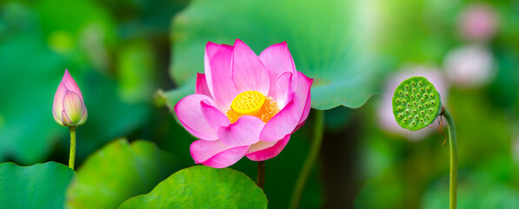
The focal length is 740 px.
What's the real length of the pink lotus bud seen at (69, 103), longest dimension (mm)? 87 mm.
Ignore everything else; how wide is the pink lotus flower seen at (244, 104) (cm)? It measures about 19.7 cm.
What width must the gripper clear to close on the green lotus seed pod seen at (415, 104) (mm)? 76 mm wide.
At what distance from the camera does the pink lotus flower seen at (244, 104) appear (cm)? Roughly 118.1 cm from the viewpoint.
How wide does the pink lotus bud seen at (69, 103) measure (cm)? I'd say 4.7 cm.
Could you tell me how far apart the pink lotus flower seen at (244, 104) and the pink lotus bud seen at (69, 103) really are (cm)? Somewhere around 27.2 cm.
